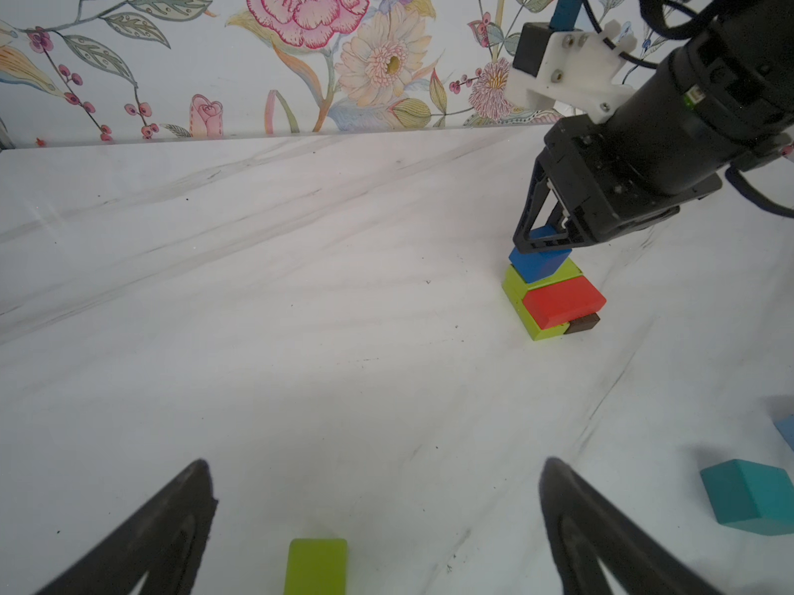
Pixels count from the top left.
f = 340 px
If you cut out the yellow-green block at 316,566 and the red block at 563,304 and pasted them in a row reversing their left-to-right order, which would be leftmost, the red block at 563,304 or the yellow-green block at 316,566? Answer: the red block
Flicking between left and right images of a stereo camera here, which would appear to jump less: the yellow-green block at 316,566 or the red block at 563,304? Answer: the red block
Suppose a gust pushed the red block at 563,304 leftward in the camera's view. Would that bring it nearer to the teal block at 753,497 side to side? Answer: no
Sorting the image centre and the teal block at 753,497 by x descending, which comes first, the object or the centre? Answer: the object
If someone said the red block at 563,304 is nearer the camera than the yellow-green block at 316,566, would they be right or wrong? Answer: wrong
